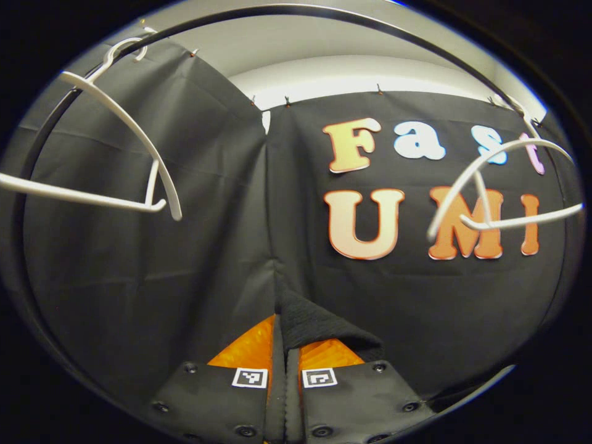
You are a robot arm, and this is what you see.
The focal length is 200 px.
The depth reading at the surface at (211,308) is 59.2 cm.
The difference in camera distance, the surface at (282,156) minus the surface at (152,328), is 58.7 cm.
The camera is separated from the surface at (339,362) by 7.5 cm.
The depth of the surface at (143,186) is 41.2 cm.
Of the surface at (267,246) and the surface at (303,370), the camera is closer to the surface at (303,370).
